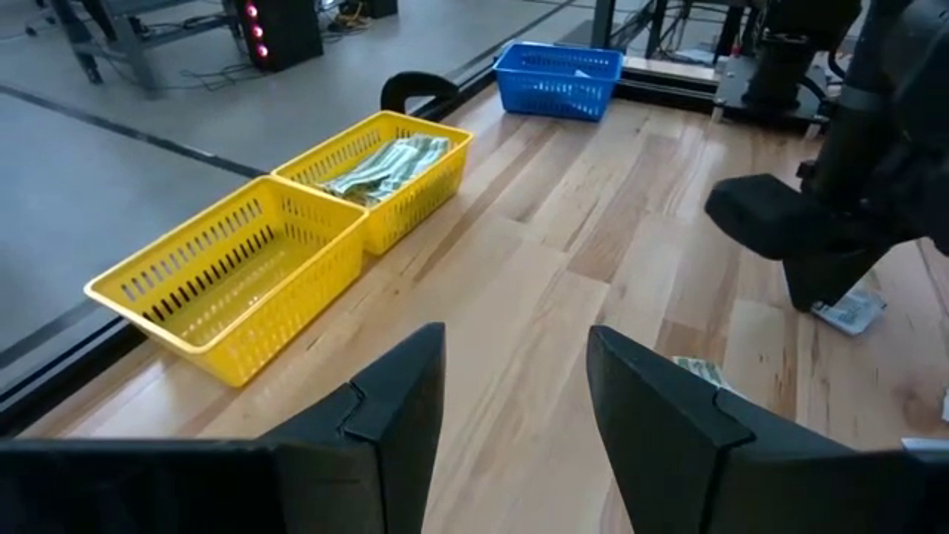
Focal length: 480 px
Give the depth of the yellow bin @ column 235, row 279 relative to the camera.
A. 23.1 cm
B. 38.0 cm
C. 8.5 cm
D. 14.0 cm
B.

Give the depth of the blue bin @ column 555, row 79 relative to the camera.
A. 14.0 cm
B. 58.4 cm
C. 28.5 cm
B.

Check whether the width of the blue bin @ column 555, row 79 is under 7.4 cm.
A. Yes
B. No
B.

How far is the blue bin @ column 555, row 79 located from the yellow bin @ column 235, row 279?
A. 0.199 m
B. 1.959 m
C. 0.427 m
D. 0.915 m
C.

